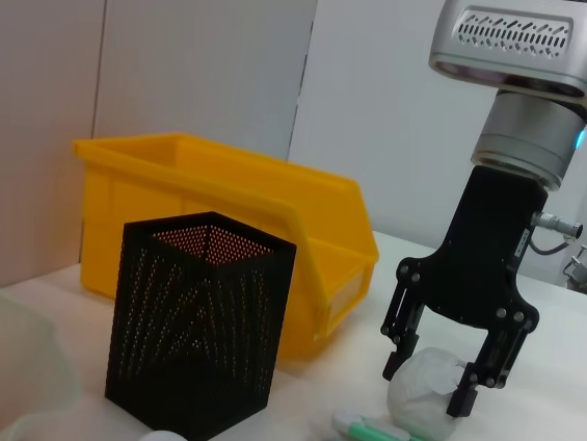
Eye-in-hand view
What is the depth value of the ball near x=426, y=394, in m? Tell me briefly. The depth of the ball near x=426, y=394 is 0.383 m.
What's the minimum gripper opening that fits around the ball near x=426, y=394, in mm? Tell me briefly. To fit around the ball near x=426, y=394, the fingers should spread 40 mm.
